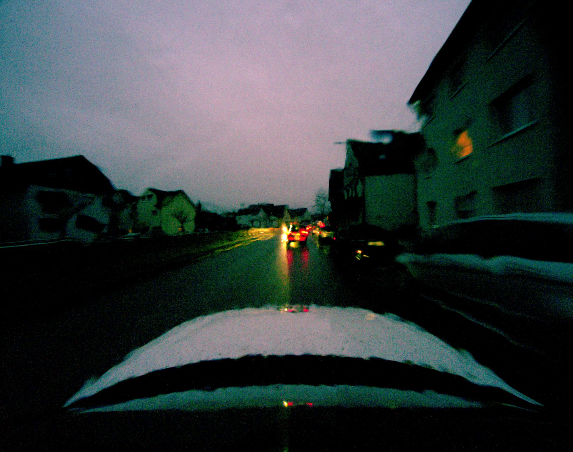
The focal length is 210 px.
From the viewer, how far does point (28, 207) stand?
20661 millimetres

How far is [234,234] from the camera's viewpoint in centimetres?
1944

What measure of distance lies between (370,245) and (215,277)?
5268mm

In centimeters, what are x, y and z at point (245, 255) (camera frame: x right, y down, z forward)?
(-233, 157, 1110)

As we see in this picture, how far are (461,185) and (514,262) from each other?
8.20 metres

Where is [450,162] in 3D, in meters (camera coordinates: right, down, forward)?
(6.99, -2.71, 9.37)

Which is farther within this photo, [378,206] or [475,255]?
[378,206]

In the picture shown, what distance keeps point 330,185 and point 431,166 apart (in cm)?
3122

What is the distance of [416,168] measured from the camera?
13046mm

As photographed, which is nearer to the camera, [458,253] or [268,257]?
[458,253]

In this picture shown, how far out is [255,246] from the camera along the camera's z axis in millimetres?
16210

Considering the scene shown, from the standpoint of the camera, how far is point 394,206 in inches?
723

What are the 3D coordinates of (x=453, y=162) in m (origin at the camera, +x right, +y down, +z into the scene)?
(6.96, -2.64, 9.17)

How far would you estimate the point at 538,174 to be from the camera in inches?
216

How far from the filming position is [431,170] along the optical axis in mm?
11566

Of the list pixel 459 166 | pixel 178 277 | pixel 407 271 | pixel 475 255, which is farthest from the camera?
pixel 459 166

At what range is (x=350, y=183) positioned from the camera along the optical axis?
22.5 m

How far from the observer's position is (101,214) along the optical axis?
27.3m

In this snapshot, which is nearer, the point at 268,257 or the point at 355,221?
the point at 268,257

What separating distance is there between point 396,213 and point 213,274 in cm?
1642

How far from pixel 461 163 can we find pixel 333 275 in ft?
23.4

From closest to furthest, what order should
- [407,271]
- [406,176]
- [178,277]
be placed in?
[407,271]
[178,277]
[406,176]

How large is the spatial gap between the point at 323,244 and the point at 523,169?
11854 mm
